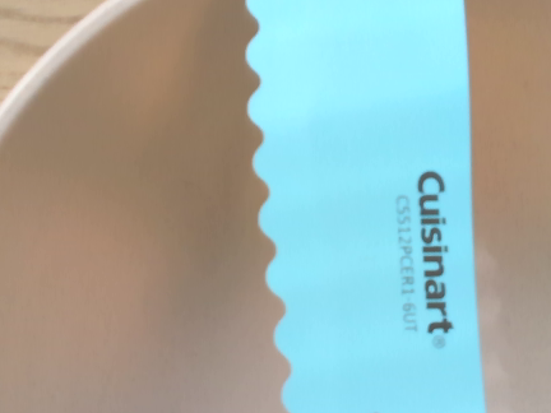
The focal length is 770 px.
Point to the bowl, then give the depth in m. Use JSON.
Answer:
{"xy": [111, 306], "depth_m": 0.186}

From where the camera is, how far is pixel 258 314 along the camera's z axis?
8.33 inches

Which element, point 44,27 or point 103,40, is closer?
point 103,40

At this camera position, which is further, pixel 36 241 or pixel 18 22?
pixel 18 22

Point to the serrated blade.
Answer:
(365, 176)

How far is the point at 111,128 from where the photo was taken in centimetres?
16.3

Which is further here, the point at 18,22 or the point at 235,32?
the point at 18,22

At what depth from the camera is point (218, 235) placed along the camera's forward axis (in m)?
0.203

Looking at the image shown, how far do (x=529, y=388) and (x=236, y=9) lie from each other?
0.444 ft

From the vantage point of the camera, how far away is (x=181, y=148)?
18.3 cm

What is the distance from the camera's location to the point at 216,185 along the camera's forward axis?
196mm

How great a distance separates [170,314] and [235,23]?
0.261 feet

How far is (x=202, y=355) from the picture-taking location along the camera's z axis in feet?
0.674

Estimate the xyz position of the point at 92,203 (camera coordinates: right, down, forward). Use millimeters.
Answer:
(-41, -1, 171)

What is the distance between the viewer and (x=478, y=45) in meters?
0.175

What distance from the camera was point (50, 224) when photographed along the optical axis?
16.2cm

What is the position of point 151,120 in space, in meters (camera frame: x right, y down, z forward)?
(-0.027, -0.019, 0.171)

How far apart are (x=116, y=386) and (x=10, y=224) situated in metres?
0.058

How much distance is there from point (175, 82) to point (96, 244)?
0.137ft
